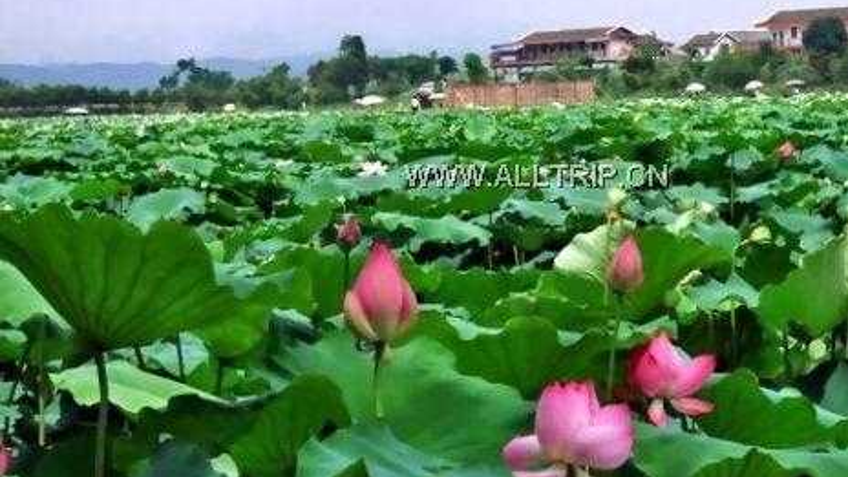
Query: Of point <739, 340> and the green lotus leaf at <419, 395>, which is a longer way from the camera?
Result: point <739, 340>
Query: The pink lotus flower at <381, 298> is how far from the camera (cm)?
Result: 326.5 centimetres
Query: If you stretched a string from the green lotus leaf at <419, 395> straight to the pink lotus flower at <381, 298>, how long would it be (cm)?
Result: 21.2 centimetres
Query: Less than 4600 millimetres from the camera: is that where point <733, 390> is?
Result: yes
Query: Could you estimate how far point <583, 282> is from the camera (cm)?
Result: 450.6 centimetres
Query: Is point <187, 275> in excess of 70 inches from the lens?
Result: yes
